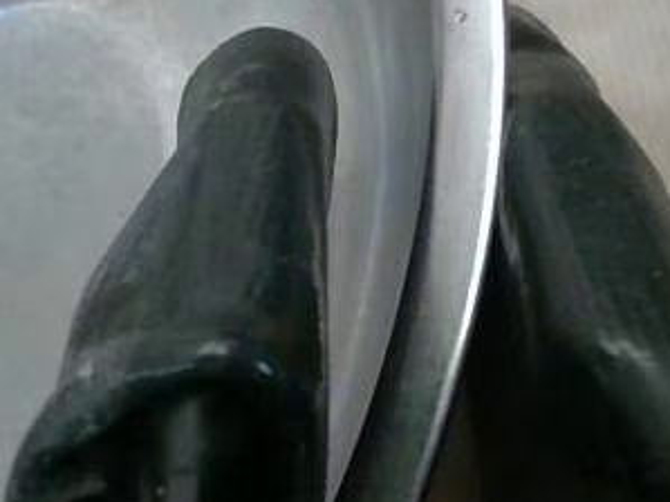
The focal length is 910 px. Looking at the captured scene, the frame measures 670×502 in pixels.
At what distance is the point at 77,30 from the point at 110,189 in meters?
0.035

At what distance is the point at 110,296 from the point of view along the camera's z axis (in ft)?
0.210

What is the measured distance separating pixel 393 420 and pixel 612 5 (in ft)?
0.220

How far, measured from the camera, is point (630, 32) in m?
0.104

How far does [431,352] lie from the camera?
0.063 meters

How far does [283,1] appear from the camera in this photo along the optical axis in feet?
0.389

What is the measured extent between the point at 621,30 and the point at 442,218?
5.4 cm

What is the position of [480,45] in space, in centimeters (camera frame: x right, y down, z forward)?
(1.1, -1.6, 6.8)

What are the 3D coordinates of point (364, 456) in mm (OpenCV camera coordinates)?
(2, 14, 64)

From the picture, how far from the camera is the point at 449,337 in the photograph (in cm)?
6.3

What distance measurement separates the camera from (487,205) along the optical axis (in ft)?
0.208

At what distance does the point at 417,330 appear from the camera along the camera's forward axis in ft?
0.210

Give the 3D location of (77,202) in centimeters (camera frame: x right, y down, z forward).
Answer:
(-3.6, -0.7, 12.8)

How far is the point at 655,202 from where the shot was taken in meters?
0.062

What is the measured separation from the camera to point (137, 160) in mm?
124
